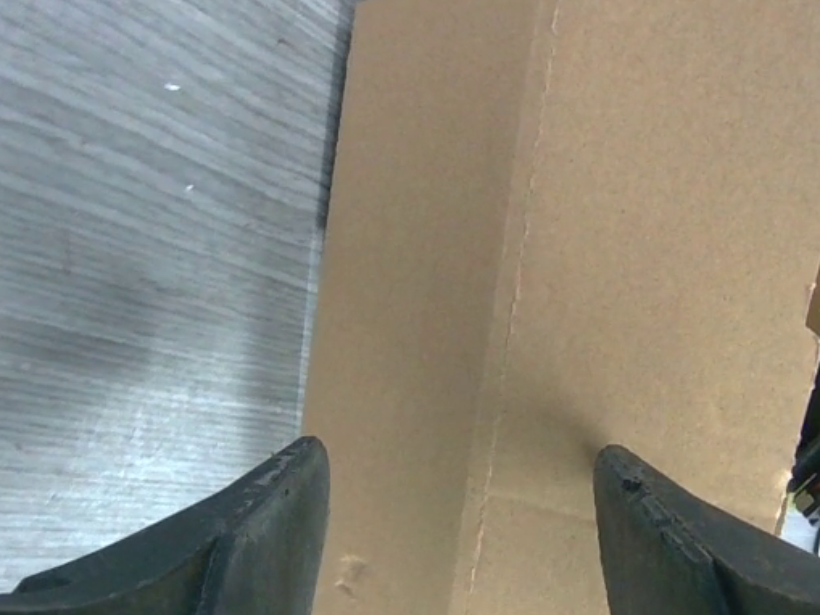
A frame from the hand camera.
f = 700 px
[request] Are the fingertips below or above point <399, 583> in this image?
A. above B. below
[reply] A
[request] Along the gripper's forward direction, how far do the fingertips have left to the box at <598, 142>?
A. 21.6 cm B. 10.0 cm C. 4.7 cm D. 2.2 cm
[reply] C
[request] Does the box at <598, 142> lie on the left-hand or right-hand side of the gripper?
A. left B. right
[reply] B
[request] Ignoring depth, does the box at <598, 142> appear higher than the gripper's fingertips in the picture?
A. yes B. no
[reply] A
